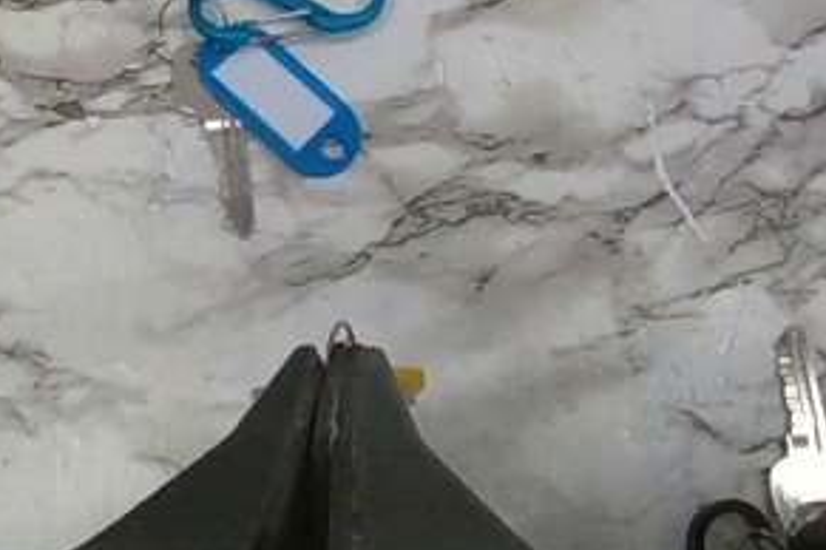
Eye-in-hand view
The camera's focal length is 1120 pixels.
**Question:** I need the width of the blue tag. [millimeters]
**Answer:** 22 mm

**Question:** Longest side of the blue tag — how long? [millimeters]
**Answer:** 45 mm

